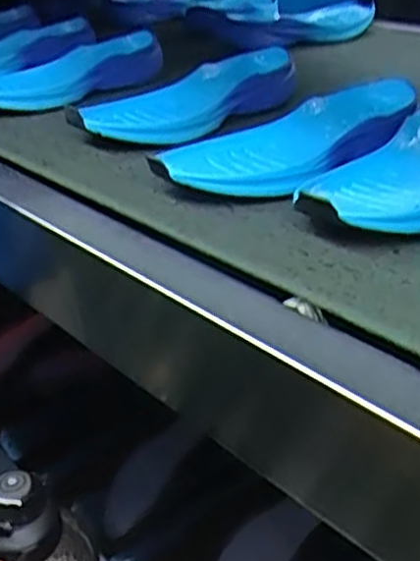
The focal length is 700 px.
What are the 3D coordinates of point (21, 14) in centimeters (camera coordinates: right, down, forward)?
(-26.6, -37.2, 100.7)

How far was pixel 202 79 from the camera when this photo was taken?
0.750 m

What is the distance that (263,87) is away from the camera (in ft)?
2.385

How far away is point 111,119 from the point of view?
662 mm

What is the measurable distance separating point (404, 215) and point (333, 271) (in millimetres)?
64

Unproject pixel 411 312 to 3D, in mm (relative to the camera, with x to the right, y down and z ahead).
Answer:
(116, 19, 403)

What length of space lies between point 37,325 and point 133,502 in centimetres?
32.7

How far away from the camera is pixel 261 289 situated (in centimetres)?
44.1

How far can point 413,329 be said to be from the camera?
389 millimetres

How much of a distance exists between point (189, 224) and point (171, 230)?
0.015m

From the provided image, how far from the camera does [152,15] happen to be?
1.072 metres

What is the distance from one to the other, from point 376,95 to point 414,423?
408 mm

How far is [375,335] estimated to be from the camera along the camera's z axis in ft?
1.273

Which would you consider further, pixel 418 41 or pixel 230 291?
pixel 418 41

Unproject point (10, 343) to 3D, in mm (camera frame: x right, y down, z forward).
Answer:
(-297, 93, 1028)

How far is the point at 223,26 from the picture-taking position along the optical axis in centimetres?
97.5

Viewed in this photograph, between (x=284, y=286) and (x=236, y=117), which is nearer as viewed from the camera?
(x=284, y=286)

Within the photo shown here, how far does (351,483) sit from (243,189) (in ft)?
1.167

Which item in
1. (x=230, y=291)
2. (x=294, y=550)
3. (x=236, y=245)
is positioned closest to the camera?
(x=230, y=291)

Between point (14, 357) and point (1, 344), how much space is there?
0.111 feet

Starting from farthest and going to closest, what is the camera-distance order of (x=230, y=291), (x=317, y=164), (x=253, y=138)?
1. (x=253, y=138)
2. (x=317, y=164)
3. (x=230, y=291)

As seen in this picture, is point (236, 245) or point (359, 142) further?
point (359, 142)

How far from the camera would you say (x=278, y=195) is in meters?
0.533
